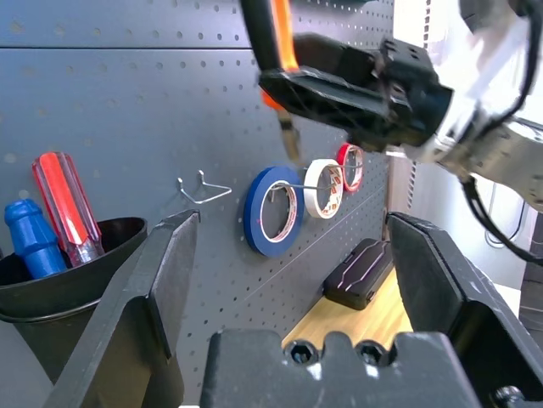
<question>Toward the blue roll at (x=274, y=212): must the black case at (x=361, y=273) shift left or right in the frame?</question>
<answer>Left.</answer>
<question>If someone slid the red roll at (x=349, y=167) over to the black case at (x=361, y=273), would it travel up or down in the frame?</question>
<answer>Down.</answer>
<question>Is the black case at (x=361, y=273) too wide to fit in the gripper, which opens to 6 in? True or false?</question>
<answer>False.</answer>
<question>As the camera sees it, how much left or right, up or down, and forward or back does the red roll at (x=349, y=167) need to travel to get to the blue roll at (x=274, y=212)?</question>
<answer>Left by 5.3 in, down by 3.0 in, back by 6.3 in.</answer>
